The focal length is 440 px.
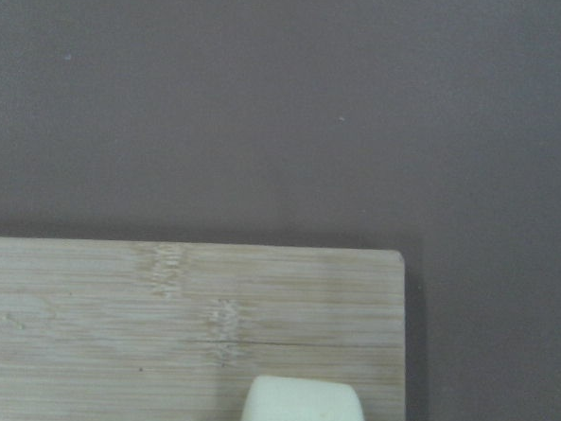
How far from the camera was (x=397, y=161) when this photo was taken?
18.0cm

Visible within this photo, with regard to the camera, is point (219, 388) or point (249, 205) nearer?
point (219, 388)

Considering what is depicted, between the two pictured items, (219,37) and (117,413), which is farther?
(219,37)

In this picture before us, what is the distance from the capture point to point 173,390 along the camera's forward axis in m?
0.148

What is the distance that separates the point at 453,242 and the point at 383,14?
10.0cm

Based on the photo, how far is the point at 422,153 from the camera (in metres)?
0.181

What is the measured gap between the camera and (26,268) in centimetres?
15.3

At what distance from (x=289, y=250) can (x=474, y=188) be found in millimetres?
82

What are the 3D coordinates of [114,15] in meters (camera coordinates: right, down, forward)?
(-0.069, -0.081, 0.185)

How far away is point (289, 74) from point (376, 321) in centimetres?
10.4

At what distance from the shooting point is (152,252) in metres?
0.155

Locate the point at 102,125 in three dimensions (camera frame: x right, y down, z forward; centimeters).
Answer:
(-7.2, -3.4, 17.9)

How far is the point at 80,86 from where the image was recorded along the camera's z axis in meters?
0.181

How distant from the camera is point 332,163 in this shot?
0.179m

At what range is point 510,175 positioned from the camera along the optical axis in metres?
0.181

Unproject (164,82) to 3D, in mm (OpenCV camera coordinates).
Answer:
(-48, -52, 182)

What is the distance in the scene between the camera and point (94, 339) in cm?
15.0

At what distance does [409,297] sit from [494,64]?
10.5cm

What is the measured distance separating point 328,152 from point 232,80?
50 mm

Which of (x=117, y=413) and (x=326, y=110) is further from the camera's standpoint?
(x=326, y=110)
